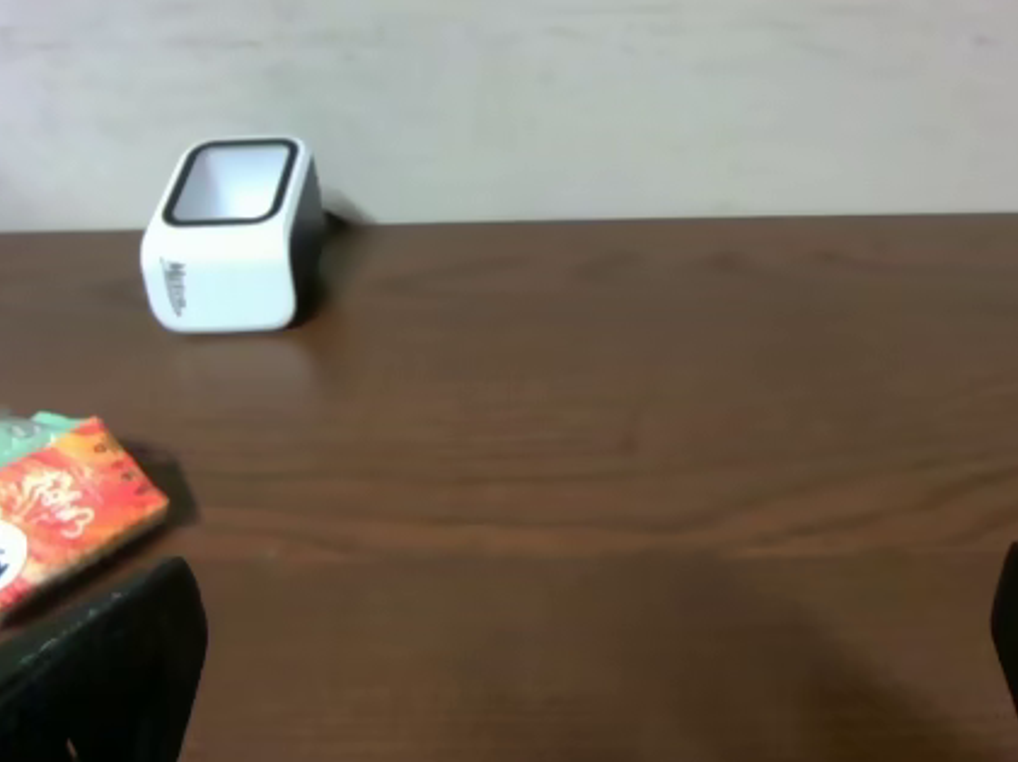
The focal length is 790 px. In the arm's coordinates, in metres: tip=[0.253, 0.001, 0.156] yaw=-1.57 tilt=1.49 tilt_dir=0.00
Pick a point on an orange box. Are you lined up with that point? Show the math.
Orange box: at (47, 514)
Spot straight below the gripper: below the image
Error right in the image ≈ -0.214 m
Error up in the image ≈ 0.161 m
Image right, in the arm's axes = (cos(yaw), sin(yaw)) = (cos(-1.57), sin(-1.57)) = (0.001, -1.000)
Image up, in the arm's axes = (-sin(yaw), cos(yaw)) = (1.000, 0.001)
Move = error right × image right + error up × image up = -0.214 × (0.001, -1.000) + 0.161 × (1.000, 0.001) = (0.161, 0.214) m
New position = tip + move = (0.253, 0.001) + (0.161, 0.214) = (0.414, 0.215) m
Length of the move = √(0.161² + 0.214²) = 0.268 m
Lined up (within 0.02 m)? 0.268 ≥ 0.02, so no
